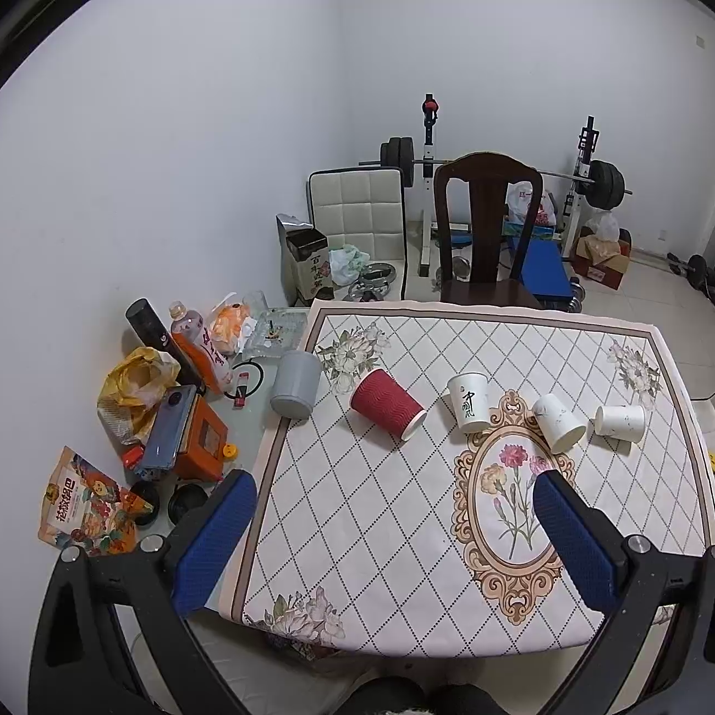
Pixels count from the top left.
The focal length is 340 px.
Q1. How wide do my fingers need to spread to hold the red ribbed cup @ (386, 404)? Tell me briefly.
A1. Just about 0.074 m.

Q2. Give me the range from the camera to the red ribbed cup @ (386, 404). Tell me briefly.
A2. 0.534 m, roughly.

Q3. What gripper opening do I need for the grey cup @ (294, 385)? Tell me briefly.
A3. That'd be about 0.079 m.

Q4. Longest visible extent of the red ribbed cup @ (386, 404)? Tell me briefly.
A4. About 0.120 m.

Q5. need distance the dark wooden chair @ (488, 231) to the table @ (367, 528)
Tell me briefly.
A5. That's roughly 1.135 m.

